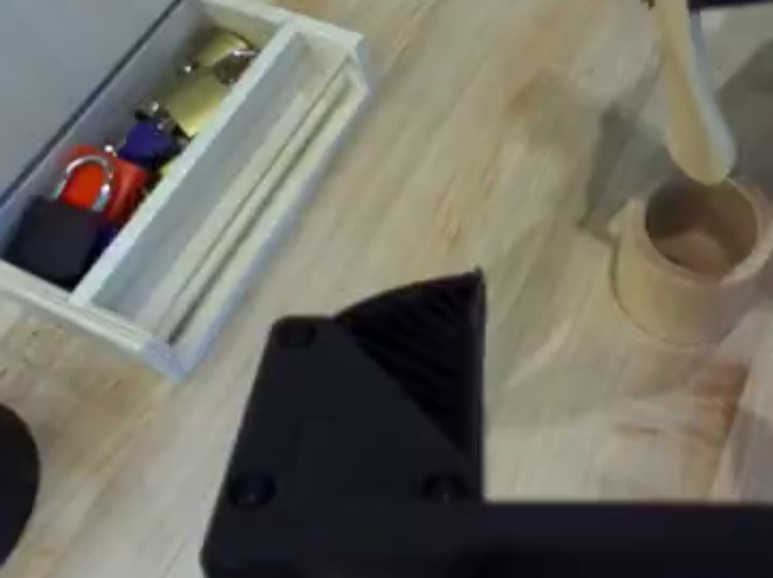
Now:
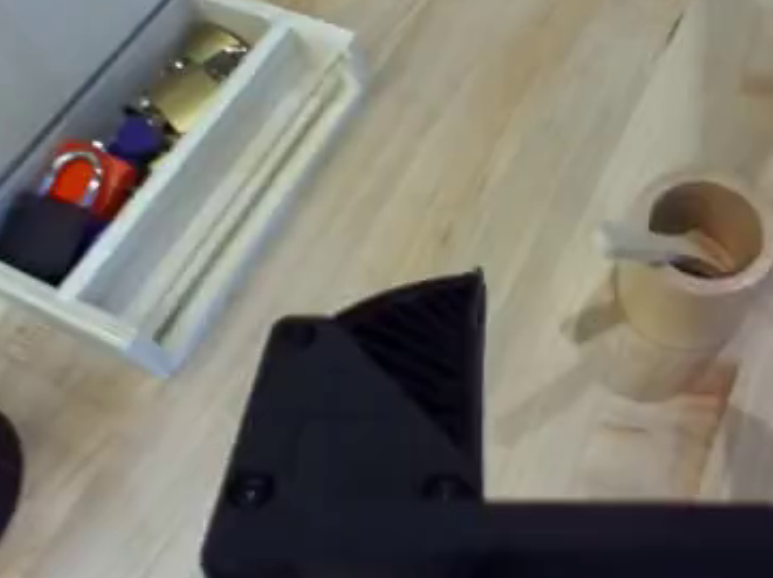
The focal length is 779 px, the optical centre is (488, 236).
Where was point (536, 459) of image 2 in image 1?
[547, 459]
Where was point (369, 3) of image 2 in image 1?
[376, 4]
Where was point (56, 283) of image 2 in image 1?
[70, 287]
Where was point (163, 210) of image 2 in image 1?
[175, 214]
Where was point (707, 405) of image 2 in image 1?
[716, 405]
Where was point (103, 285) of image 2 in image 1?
[116, 289]
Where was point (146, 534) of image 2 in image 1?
[161, 535]
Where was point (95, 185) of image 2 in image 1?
[107, 189]
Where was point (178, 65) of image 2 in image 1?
[187, 69]
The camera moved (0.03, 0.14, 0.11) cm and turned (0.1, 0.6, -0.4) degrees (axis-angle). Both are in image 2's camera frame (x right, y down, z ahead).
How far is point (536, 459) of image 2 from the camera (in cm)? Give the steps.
In image 1: (547, 459)
Lens distortion: small
With the camera's turn undone = (547, 459) rotated by (-0.1, -0.6, 0.4) degrees = (537, 461)
Disparity in y = 461 - 459 = 2 px, too small to triangulate
Estimated depth: about 32.0 cm
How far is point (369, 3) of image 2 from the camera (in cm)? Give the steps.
In image 1: (376, 4)
Lens distortion: small
With the camera's turn undone = (376, 4) rotated by (-0.1, -0.6, 0.4) degrees = (369, 4)
Disparity in y = 4 - 3 = 1 px, too small to triangulate
Estimated depth: about 45.4 cm
